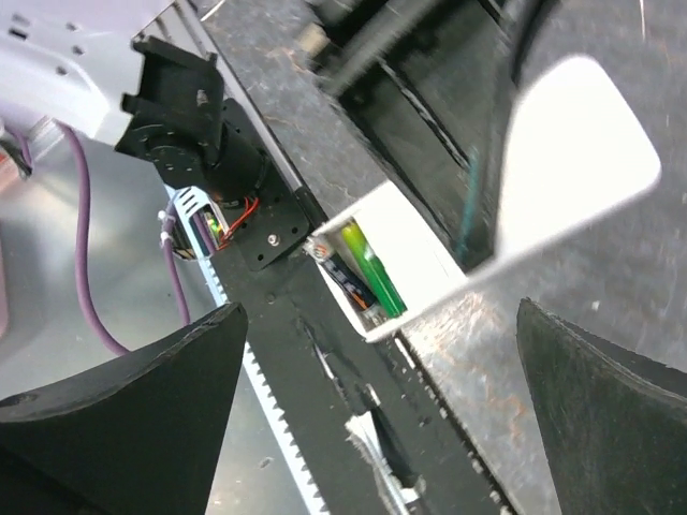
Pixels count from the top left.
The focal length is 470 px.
Which has the larger distance to the camera, the green battery at x=371, y=268 or the remote at x=564, y=162?
The farther one is the green battery.

Find the depth of the point at x=382, y=271. Report lengths in inches.
7.6 in, roughly.

Can you measure the remote at x=564, y=162 to the green battery at x=371, y=268 (inches)?
It comes to 3.3 in.

From the camera, how far is the point at x=144, y=299 (inches)?
19.0 in.

Range to the point at x=5, y=176 (inches)?
Roughly 25.7 in from the viewpoint.

depth of the point at x=122, y=24
Report lengths in inches.
Around 24.1 in.

From where the camera stands, is the point at x=267, y=109 or the point at x=106, y=485 closer?
It looks like the point at x=106, y=485 is nearer.

